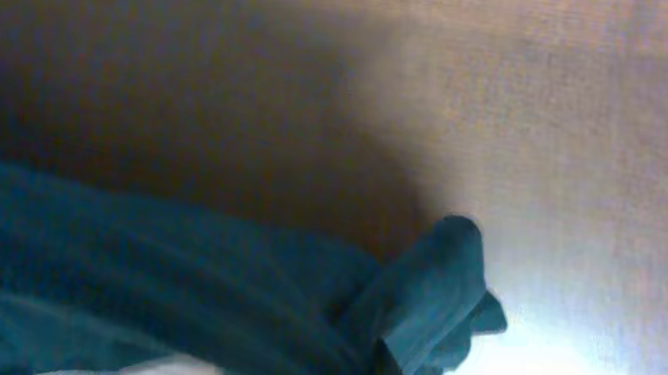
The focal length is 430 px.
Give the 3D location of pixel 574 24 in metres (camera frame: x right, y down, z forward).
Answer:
(0.142, -0.096, 0.246)

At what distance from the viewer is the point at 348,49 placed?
0.887ft

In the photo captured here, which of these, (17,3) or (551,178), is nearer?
(551,178)

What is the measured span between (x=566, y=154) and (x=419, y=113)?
0.301 ft

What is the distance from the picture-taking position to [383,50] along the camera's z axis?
267 mm

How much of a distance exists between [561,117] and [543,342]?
140 mm

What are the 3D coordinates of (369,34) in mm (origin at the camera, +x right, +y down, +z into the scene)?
(22, -95, 268)

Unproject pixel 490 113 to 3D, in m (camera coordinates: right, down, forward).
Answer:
(0.096, -0.045, 0.257)

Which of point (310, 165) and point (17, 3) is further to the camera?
point (17, 3)

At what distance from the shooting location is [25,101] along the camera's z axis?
312 millimetres

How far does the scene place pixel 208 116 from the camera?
289 millimetres

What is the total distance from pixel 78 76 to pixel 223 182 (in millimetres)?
128

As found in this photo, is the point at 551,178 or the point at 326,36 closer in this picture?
the point at 551,178

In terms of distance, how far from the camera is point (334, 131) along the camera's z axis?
10.81 inches

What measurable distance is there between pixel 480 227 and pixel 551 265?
0.049 m

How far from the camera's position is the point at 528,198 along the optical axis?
10.05 inches

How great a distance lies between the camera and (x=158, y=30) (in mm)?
292

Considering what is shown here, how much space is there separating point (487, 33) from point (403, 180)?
10.2 cm

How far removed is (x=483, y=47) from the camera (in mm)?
256

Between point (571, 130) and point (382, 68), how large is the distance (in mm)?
120

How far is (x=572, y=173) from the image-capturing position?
0.821ft
